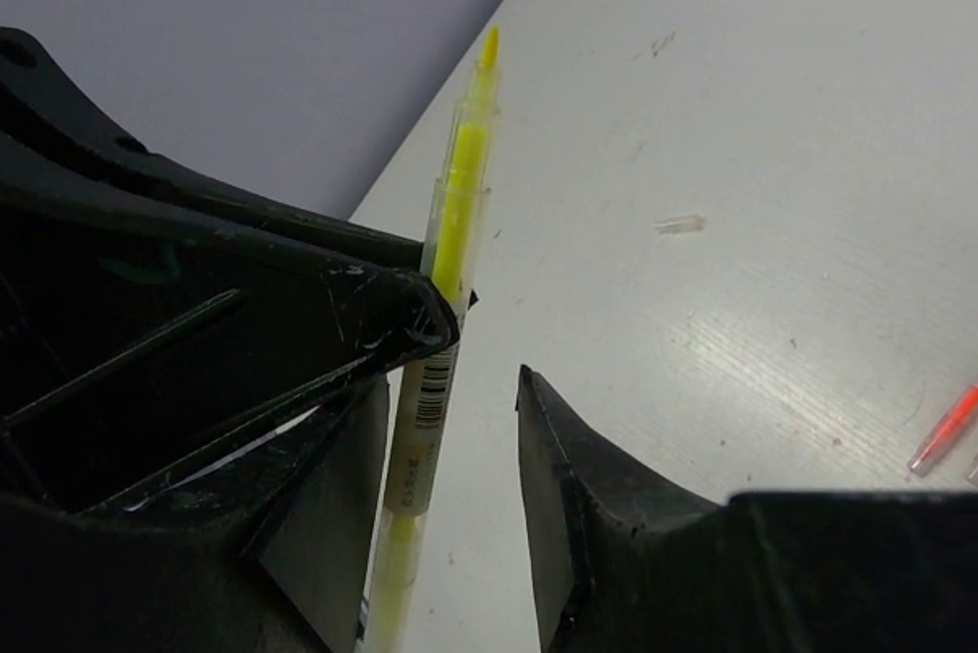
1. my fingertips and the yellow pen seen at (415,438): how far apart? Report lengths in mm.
26
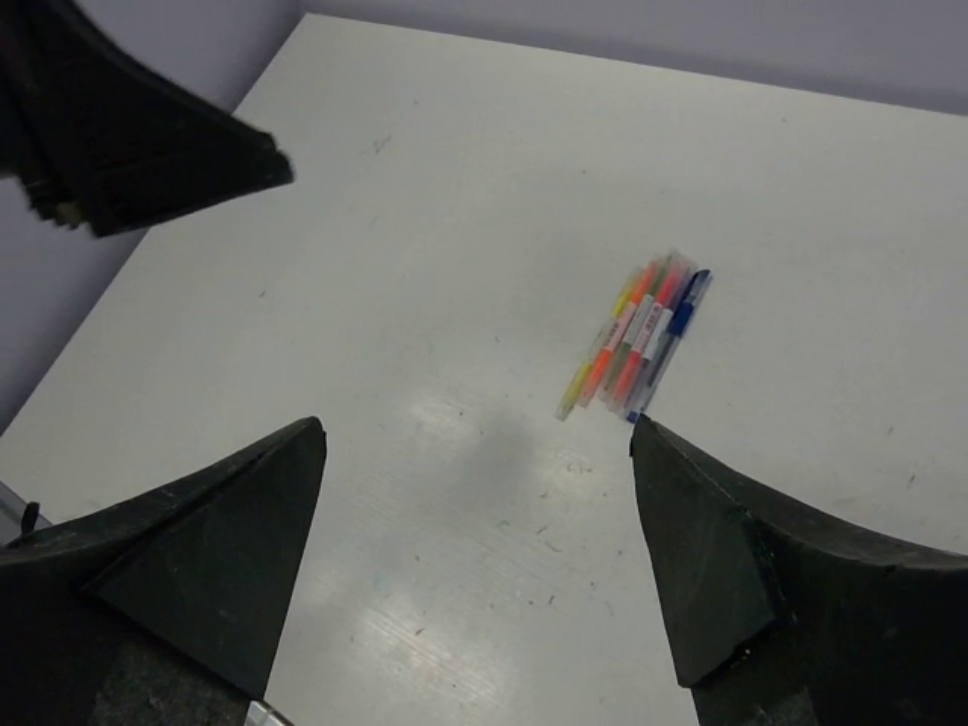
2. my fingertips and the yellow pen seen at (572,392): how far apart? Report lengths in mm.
365
